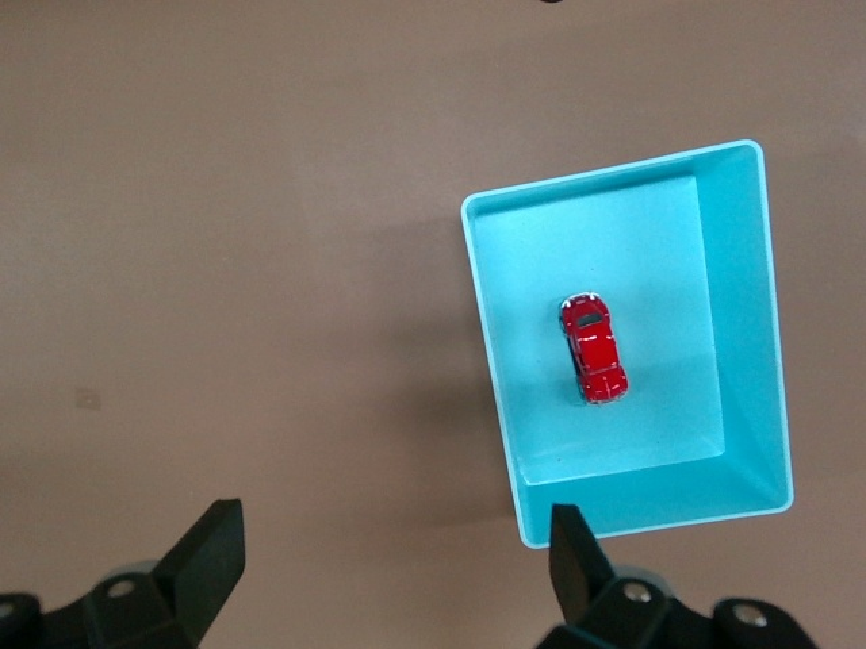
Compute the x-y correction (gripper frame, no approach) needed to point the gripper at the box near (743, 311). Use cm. 29.1 cm right; 3.7 cm up
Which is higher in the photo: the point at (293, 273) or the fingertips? the point at (293, 273)
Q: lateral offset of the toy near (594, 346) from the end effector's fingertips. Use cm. 16.6 cm right
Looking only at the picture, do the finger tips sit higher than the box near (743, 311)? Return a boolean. false
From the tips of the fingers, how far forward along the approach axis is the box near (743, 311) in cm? around 31.0 cm
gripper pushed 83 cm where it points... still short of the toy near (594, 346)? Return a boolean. false
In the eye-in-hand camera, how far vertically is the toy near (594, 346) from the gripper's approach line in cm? 0.1 cm up
